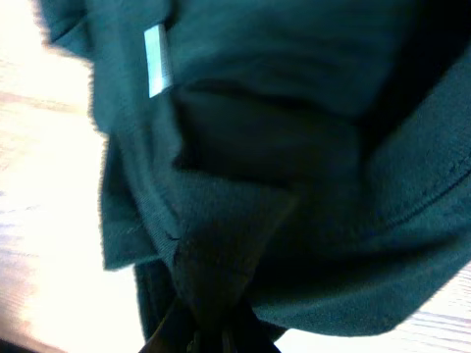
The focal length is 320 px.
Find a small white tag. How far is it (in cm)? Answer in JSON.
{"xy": [159, 74], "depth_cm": 18.7}
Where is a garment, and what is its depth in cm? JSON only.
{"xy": [314, 184], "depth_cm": 16.2}
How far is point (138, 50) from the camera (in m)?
0.184
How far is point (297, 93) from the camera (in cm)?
17.4
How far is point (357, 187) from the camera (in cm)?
15.8
